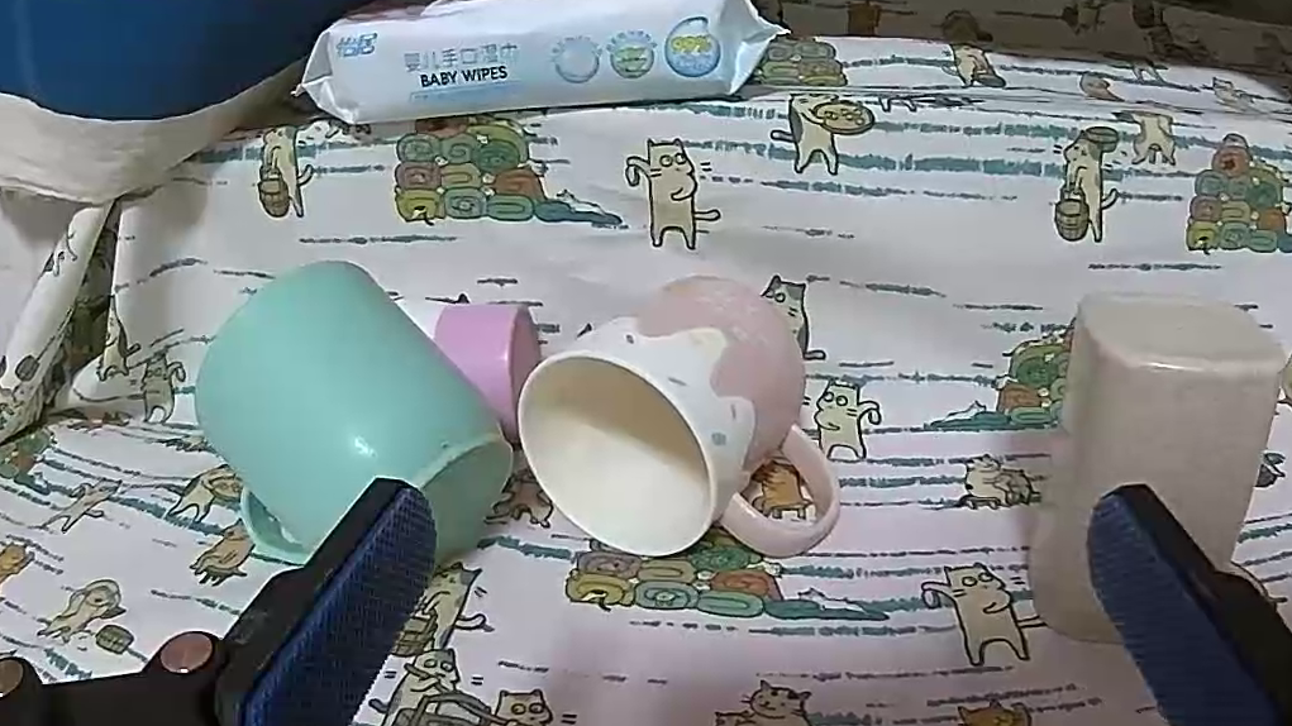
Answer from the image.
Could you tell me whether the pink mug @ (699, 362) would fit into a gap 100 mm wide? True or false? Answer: True.
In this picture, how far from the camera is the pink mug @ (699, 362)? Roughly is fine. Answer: 258 mm.
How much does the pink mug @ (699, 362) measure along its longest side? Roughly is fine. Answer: 113 mm.
